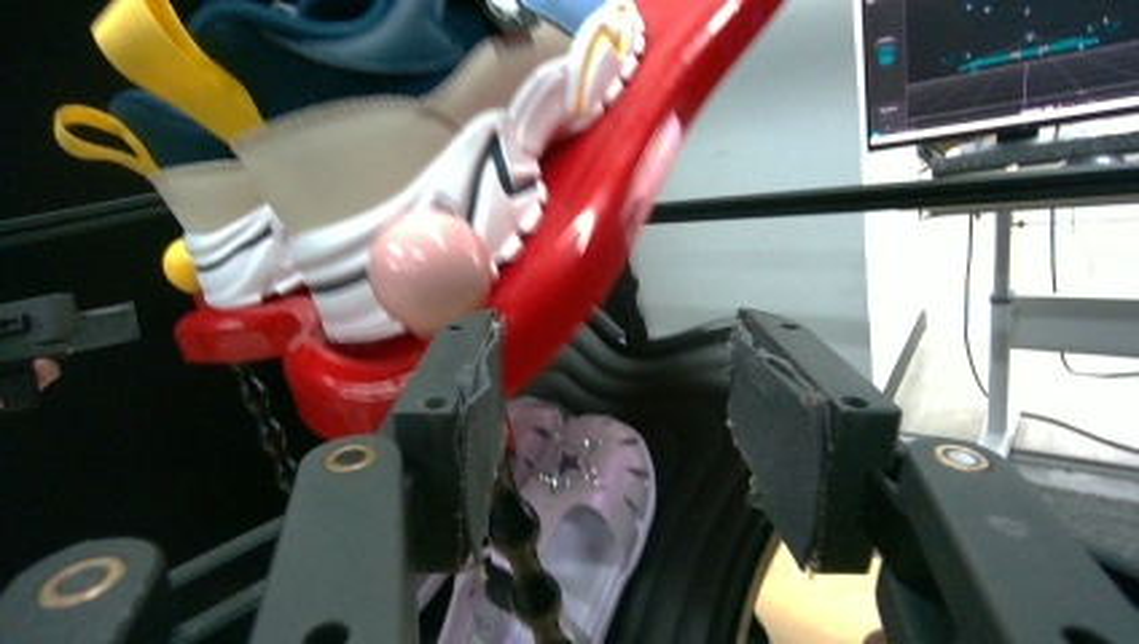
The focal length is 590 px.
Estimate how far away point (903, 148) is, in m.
1.387
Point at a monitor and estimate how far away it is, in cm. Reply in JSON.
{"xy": [1000, 60], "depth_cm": 124.3}
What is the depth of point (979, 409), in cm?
163.3
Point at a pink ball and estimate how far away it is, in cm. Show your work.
Location: (431, 275)
Opposite edges: (377, 299), (479, 239)
Size in pixels = √((479 − 377)² + (299 − 239)²) = 118 px
Actual size ≈ 3.5 cm
Depth = focal length × actual size ÷ size in pixels = 590 × 3.5 ÷ 118 = 17.5 cm
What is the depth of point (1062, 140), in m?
1.228
